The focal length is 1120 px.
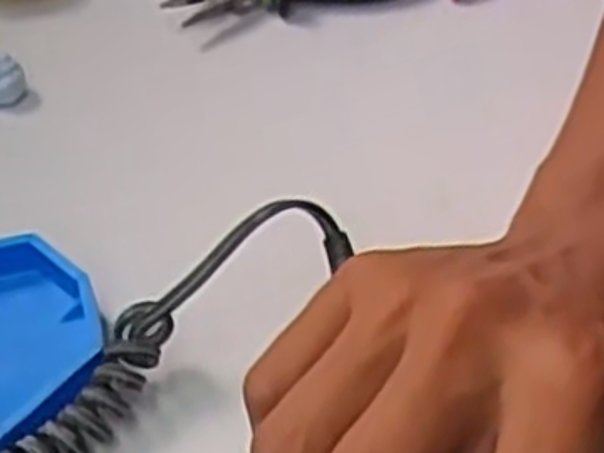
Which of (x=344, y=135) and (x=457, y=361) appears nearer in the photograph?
(x=457, y=361)

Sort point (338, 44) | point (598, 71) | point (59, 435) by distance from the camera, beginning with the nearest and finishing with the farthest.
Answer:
point (59, 435) < point (598, 71) < point (338, 44)

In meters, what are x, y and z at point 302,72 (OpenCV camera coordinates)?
(0.000, -0.066, 0.481)

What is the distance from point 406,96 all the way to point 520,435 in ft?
0.90

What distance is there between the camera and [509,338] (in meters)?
0.26

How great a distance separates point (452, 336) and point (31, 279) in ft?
0.55

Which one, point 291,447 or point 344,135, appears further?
point 344,135

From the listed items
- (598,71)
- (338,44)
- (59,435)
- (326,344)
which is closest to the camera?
(326,344)

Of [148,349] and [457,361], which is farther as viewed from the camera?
[148,349]

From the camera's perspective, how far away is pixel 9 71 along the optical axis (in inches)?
17.08

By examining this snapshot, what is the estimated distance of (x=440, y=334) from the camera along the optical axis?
0.26m

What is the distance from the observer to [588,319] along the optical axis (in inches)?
10.41

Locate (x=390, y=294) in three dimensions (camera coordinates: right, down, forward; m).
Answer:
(0.022, 0.017, 0.283)

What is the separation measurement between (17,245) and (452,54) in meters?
0.22

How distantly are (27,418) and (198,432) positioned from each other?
0.05 m

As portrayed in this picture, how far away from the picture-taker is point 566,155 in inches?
14.03

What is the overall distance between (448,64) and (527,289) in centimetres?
23.9

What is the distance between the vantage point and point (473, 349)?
0.26 meters

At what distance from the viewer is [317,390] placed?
0.27 m

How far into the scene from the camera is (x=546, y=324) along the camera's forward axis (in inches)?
10.26

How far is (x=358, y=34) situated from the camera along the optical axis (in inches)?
18.92

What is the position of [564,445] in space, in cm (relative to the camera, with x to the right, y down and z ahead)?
(5.6, 4.7, 24.3)

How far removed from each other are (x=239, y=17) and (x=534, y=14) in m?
0.13
